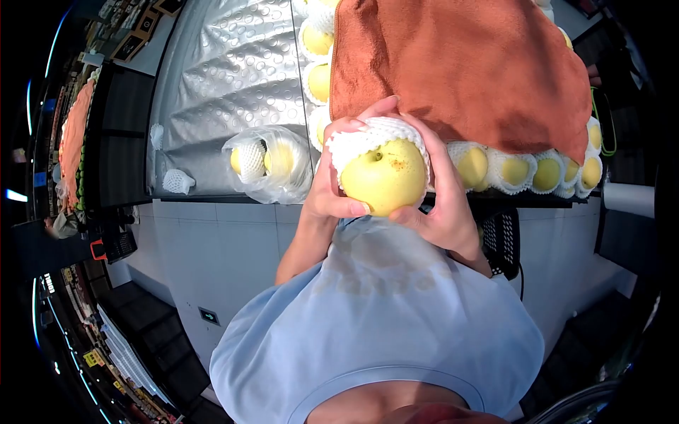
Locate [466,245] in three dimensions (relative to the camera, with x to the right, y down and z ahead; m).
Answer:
(0.148, 0.050, 0.223)

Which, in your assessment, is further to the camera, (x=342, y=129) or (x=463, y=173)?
(x=463, y=173)

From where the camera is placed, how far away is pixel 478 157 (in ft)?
0.99

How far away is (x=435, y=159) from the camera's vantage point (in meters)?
0.18

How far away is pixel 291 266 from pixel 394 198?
0.23 meters

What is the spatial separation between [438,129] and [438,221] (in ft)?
0.55

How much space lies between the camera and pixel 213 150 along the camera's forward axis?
0.53m

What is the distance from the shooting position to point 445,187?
184 mm

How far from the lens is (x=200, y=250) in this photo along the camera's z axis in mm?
1997

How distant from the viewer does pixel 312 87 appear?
1.109 ft

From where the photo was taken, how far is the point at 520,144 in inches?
10.18

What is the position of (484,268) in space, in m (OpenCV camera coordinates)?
(0.239, 0.109, 0.295)

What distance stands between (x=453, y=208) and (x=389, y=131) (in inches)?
3.78

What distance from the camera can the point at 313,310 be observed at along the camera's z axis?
199mm

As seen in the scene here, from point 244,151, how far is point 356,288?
366 millimetres

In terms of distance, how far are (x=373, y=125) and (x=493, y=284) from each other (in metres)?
0.26

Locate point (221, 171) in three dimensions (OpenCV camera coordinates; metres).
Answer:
(-0.346, -0.093, 0.549)

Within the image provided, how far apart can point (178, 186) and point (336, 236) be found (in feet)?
1.71

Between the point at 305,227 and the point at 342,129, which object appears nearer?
the point at 342,129

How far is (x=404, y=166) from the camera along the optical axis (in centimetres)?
16.7
